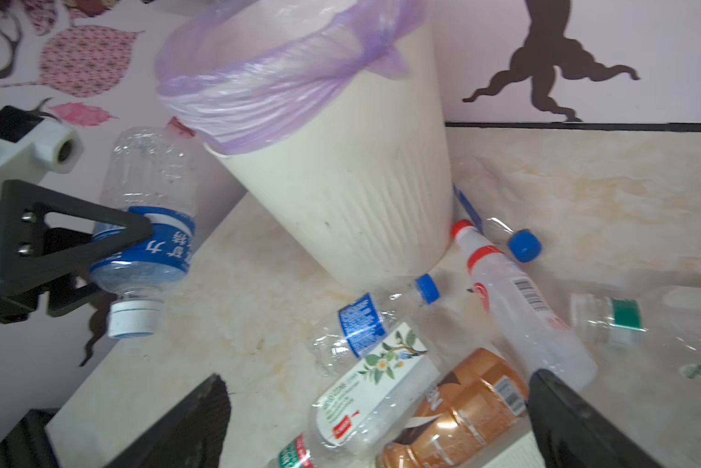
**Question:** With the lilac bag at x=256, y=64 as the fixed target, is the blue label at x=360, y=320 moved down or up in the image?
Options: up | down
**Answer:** up

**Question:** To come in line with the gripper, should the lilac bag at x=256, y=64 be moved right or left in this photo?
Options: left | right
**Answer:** right

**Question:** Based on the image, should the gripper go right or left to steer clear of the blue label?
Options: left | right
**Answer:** right

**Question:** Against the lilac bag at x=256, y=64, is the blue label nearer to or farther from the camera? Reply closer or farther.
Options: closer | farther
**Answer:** farther

